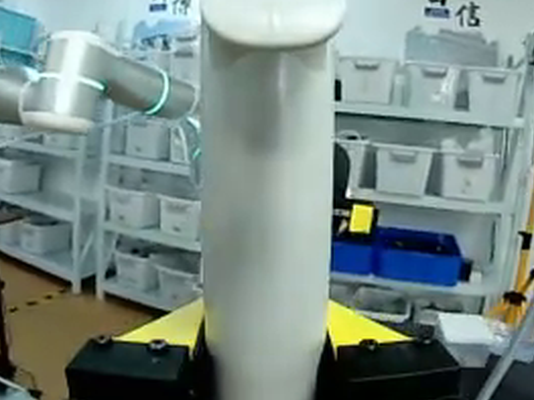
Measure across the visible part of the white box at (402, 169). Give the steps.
Physical span ≈ 25.1 cm
Endpoints: (376, 169), (429, 169)
Apparent span = 429 - 376 = 53 px
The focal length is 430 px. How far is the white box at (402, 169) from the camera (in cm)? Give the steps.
Depth = focal length · physical span / apparent span = 430 · 25.1 / 53 = 203.6 cm
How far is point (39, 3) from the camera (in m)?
3.439
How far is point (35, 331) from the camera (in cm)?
193.6
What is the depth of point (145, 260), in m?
2.474
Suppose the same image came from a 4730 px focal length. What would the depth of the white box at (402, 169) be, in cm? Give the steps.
Depth = focal length · physical span / apparent span = 4730 · 25.1 / 53 = 2240.1 cm
